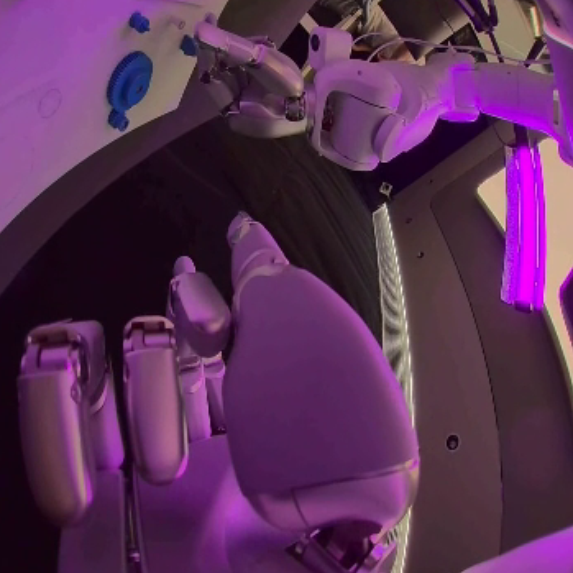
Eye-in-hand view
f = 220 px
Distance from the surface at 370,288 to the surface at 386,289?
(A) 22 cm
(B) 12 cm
(A) 22 cm
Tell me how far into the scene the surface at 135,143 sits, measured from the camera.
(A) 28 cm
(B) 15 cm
(A) 28 cm
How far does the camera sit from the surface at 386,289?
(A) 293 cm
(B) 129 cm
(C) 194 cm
(C) 194 cm
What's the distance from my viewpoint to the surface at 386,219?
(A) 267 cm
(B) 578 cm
(A) 267 cm
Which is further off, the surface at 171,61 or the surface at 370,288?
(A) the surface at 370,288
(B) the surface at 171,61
(A) the surface at 370,288
